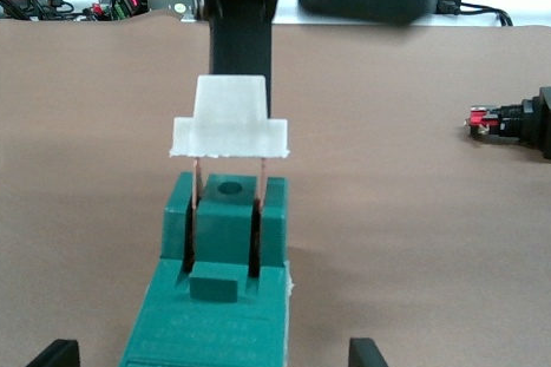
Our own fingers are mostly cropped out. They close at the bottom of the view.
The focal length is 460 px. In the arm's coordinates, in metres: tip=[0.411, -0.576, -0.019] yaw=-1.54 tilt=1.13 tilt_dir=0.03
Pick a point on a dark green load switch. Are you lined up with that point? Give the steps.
Dark green load switch: at (215, 364)
Going straight down, the gripper lands at: (212, 364)
Offset right in the picture: about 0.003 m
Offset up in the picture: about -0.030 m
Picture right, in the arm's axes = (cos(yaw), sin(yaw)) = (cos(-1.54), sin(-1.54)) = (0.031, -1.000)
Picture up, in the arm's axes = (-sin(yaw), cos(yaw)) = (1.000, 0.031)
Move = offset right * picture right + offset up * picture up = 0.003 * (0.031, -1.000) + (-0.030) * (1.000, 0.031) = (-0.030, -0.004) m
Target = tip + move = (0.411, -0.576) + (-0.030, -0.004) = (0.381, -0.580) m
Length of the move = sqrt((-0.030)^2 + (-0.004)^2) = 0.030 m
Lined up (within 0.02 m)? 0.030 >= 0.02, so no
